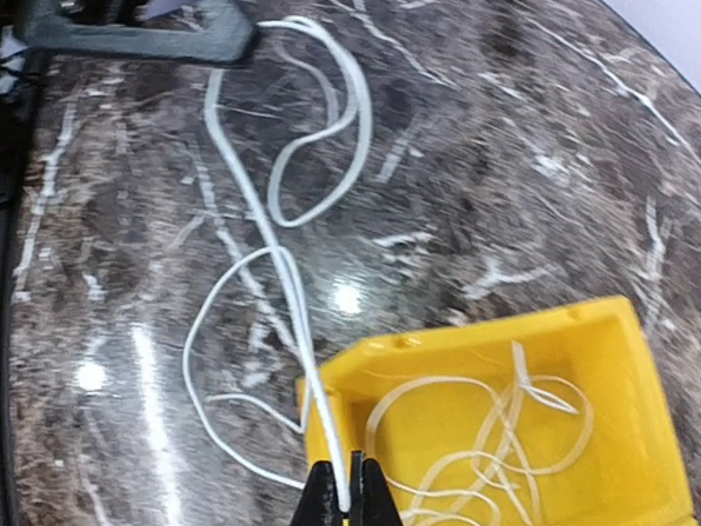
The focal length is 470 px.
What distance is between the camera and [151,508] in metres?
0.250

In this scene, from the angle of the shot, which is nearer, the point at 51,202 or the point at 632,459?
the point at 632,459

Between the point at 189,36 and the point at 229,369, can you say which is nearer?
the point at 189,36

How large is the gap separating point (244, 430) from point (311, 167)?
0.206 m

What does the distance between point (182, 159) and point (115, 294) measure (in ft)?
0.435

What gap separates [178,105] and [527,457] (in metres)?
0.416

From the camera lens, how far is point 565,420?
26.1cm

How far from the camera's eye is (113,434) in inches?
10.75

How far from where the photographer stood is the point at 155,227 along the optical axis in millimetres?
352

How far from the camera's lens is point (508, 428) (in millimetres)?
262

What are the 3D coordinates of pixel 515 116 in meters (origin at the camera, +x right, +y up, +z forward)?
(0.147, 0.128, 0.388)

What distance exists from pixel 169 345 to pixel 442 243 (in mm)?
203

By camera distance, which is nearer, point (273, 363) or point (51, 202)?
point (273, 363)

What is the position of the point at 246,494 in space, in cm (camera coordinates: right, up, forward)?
(-6.1, -13.8, 25.5)

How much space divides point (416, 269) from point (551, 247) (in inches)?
4.03

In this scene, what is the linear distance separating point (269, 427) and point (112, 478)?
11.3 centimetres

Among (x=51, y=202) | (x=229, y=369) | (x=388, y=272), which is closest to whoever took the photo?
(x=229, y=369)

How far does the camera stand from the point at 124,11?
143 millimetres

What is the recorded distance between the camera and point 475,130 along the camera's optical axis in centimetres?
38.2

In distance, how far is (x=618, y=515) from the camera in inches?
7.08

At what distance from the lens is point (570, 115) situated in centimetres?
38.8

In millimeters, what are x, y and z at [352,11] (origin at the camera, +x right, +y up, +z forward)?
(3, 283, 483)

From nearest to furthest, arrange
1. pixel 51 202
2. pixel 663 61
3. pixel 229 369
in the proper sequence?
pixel 229 369 → pixel 51 202 → pixel 663 61
